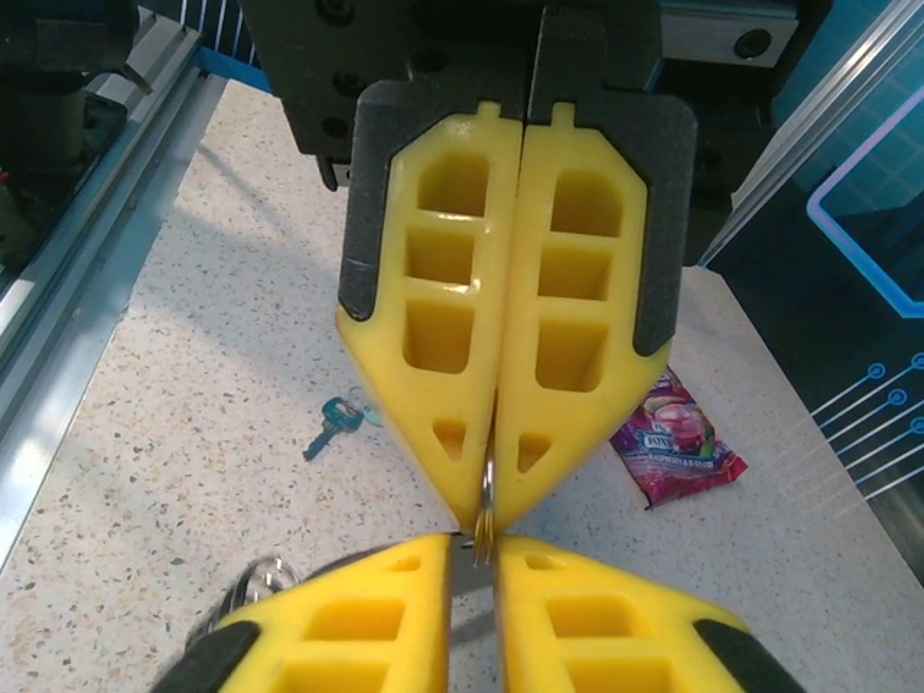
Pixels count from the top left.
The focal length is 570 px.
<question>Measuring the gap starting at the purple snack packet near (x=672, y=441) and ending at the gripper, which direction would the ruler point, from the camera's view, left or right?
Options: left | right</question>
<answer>left</answer>
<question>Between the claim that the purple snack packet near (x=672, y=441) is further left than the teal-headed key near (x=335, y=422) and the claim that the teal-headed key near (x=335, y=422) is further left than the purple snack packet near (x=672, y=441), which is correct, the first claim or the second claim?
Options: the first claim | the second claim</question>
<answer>the second claim</answer>
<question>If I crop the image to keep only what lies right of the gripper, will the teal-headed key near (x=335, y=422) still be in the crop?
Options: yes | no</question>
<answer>no</answer>
